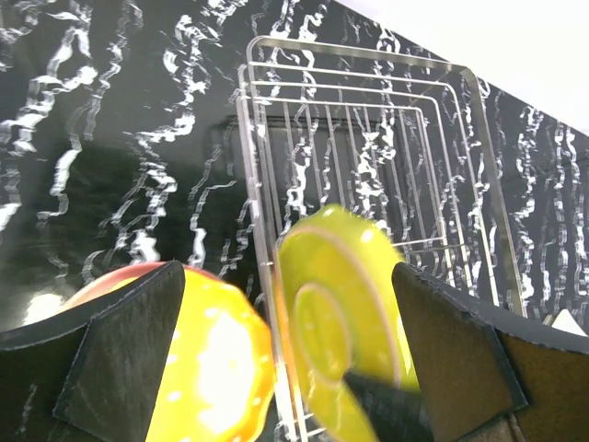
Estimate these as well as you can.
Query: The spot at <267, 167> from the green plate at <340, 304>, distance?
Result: Around 23.9 cm
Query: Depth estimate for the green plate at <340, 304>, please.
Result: Around 24.5 cm
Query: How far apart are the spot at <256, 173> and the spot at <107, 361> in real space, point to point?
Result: Around 34.8 cm
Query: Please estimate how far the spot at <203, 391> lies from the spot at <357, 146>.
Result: Around 35.6 cm
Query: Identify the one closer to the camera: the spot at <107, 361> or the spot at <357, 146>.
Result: The spot at <107, 361>
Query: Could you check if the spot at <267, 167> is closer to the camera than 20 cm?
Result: No
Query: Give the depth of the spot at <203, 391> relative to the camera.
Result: Around 33.7 cm
